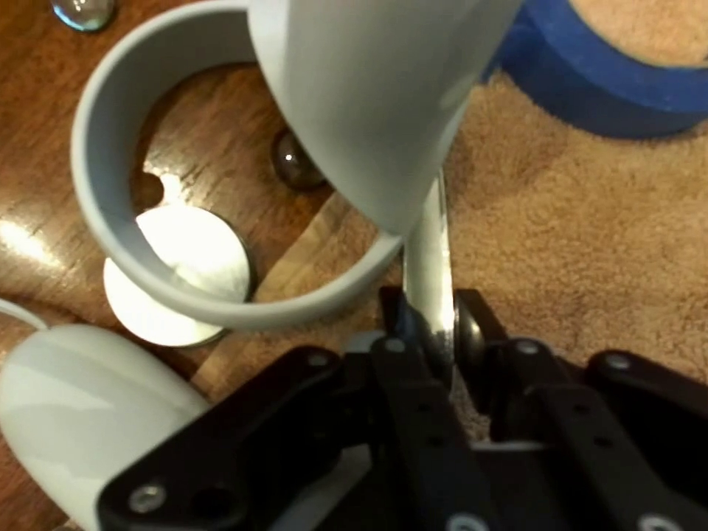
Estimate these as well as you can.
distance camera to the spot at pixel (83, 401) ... 13.5 centimeters
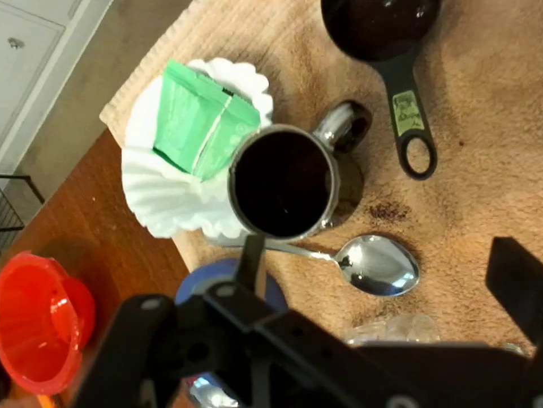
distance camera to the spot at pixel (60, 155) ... 177.3 centimeters
